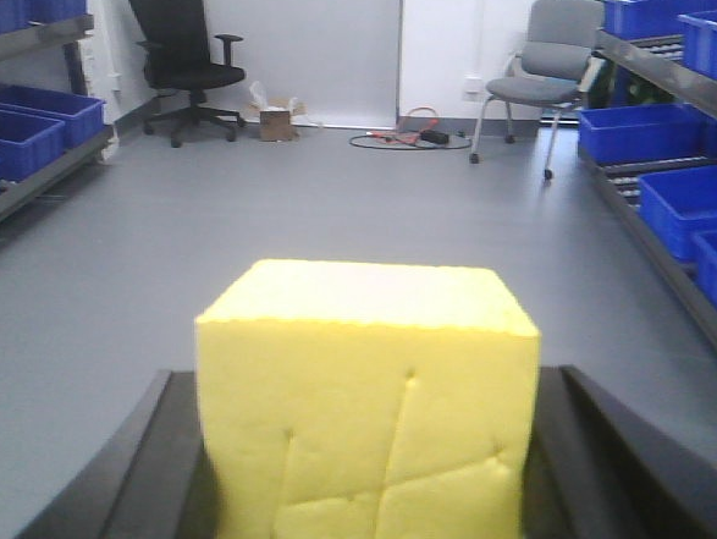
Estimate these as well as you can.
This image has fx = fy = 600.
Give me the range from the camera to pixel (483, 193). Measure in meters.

About 2.93 meters from the camera.

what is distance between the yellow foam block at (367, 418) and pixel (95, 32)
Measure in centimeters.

Best guess: 361 centimeters.

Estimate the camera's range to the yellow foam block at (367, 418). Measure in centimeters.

About 9 centimeters from the camera.

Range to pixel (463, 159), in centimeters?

Maybe 338 centimeters.

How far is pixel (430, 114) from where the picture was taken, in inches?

I'd say 150 inches.

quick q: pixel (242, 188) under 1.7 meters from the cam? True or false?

False

